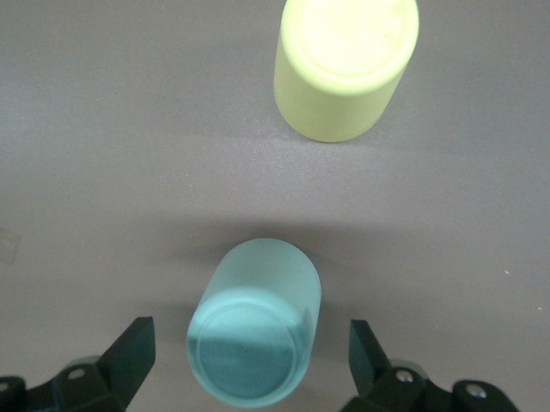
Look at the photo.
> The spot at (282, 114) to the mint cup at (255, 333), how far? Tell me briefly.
I get 13.6 centimeters.
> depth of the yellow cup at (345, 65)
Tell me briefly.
About 13.4 centimeters from the camera.
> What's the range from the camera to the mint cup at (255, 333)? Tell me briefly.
It's roughly 13.8 centimeters from the lens.
